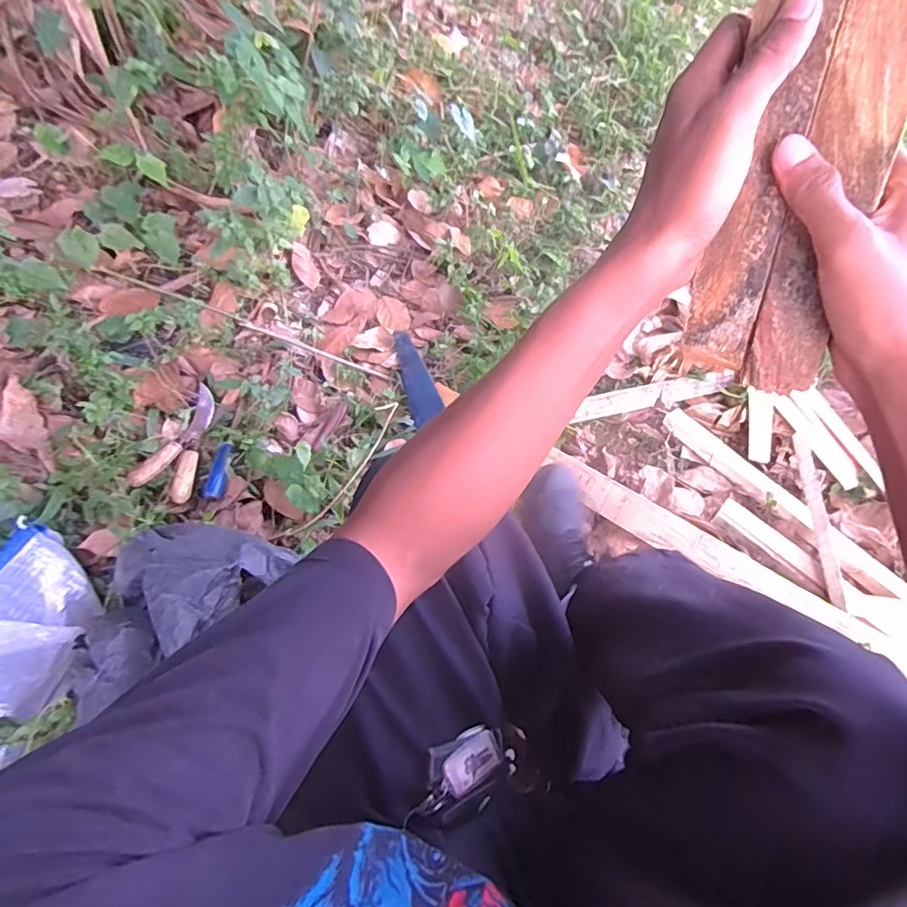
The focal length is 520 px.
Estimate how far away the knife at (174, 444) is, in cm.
85.6
